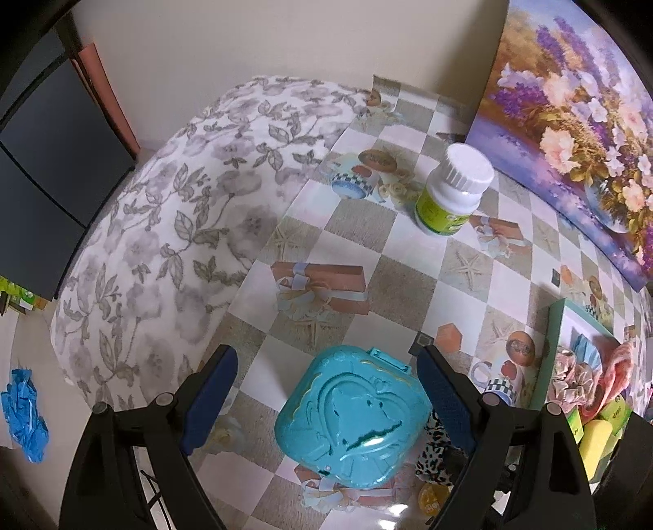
### What's the camera depth reading for the surface at 284,347 in cm? Round it.
23

### Estimate the camera's range to the surface at 196,211. (in cm) Round it.
28

### What is the depth value of the surface at 202,430 in cm? Round it.
7

